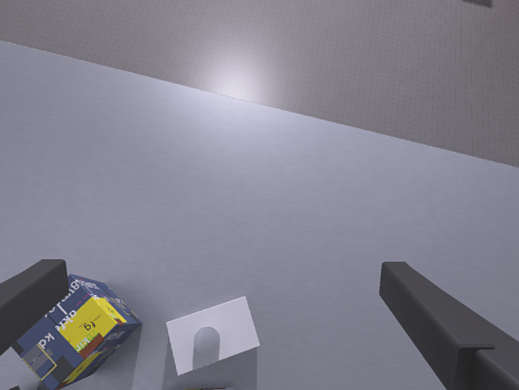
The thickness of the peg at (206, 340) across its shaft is 2.4cm.
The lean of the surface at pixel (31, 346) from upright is 90 deg.
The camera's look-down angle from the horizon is 70 deg.
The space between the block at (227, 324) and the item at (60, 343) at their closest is 2.8cm.
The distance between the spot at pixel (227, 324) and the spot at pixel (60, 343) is 14.2cm.
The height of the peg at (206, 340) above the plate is 1.1cm.
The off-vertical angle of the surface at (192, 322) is 90 deg.
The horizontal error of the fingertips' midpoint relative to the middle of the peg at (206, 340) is 3.6cm.
